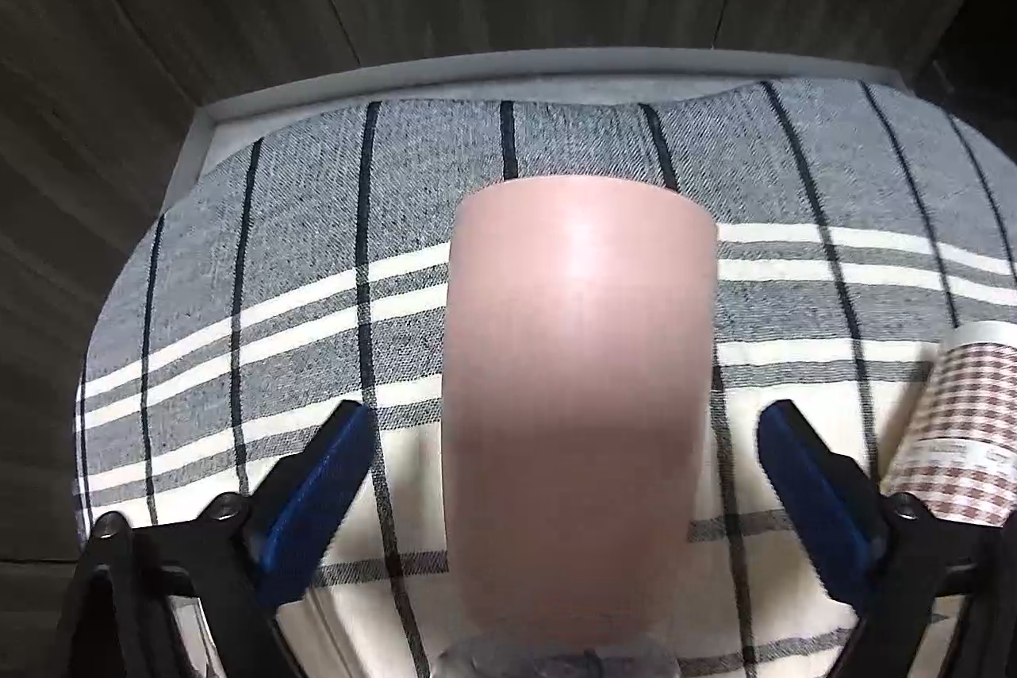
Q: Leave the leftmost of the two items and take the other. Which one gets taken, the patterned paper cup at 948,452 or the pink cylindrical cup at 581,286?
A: The patterned paper cup.
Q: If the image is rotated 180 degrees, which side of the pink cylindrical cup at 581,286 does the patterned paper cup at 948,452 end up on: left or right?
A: Left.
